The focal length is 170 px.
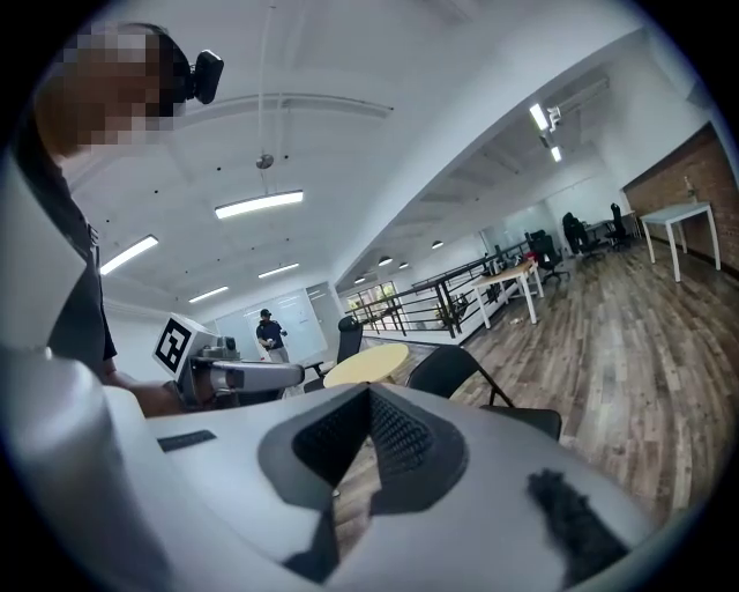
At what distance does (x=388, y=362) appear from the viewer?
0.99 meters

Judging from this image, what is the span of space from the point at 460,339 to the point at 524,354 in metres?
0.98

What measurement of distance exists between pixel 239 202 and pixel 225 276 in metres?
4.28

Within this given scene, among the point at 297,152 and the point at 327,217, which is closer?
the point at 297,152

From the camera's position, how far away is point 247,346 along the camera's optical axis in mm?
4637

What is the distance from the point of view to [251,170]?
206.6 centimetres

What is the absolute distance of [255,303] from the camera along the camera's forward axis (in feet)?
16.10

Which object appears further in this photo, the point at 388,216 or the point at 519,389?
the point at 388,216

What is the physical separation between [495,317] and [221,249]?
6.25 metres

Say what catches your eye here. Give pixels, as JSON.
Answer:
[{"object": "person", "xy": [269, 331]}]

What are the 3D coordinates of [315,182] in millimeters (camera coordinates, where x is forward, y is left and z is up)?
(2952, 1103, 2180)

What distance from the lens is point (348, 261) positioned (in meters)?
4.63

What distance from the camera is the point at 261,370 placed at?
6.54 inches

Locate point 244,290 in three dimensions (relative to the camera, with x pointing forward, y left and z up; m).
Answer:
(4.833, 4.106, 0.115)

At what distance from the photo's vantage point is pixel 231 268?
4522 millimetres

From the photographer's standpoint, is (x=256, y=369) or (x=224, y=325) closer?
(x=256, y=369)

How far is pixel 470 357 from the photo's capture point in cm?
72.4

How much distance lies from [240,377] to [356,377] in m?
0.88
